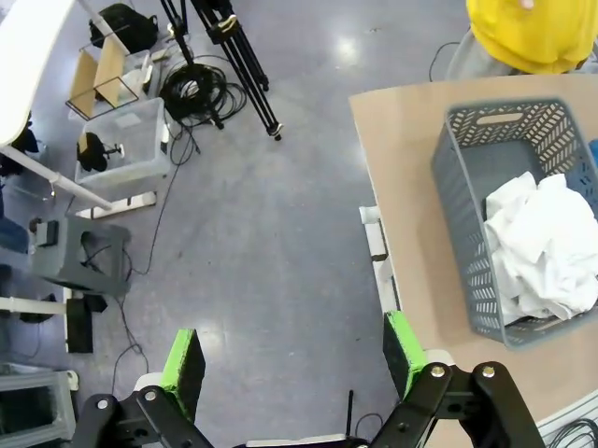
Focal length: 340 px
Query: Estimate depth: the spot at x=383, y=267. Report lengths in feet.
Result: 4.2 feet.
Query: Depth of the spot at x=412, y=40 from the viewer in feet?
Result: 5.1 feet.
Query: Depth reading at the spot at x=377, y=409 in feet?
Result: 3.9 feet.
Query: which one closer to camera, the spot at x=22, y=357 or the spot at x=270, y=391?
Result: The spot at x=270, y=391.
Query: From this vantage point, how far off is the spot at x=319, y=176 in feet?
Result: 4.7 feet.
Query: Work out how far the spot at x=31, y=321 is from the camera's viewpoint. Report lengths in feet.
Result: 5.0 feet.
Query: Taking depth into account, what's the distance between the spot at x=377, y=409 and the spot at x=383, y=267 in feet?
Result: 1.9 feet.
